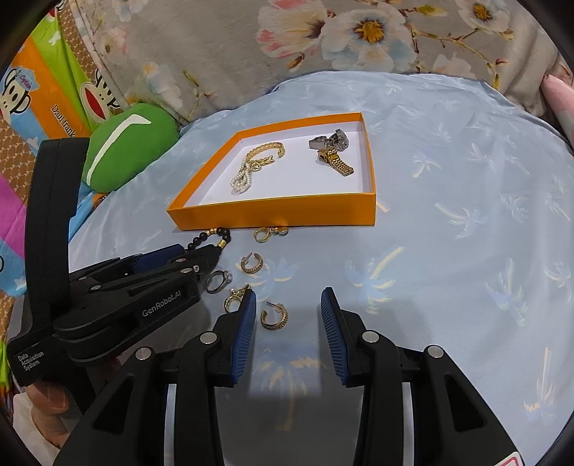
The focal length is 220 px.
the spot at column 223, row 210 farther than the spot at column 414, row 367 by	0.129 m
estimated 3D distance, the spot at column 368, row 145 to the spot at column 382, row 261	0.122 m
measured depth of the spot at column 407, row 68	0.352 m
